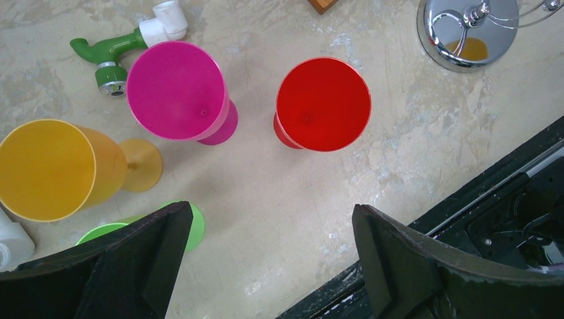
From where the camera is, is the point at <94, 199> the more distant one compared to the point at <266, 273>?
No.
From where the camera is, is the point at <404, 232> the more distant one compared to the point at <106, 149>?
No.
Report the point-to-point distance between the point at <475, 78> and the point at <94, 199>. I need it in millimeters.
approx 519 mm
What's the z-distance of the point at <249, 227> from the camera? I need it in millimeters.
About 411 mm.
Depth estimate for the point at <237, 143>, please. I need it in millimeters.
It's roughly 408 mm from the lens.
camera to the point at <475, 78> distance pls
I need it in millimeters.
That's 432 mm.
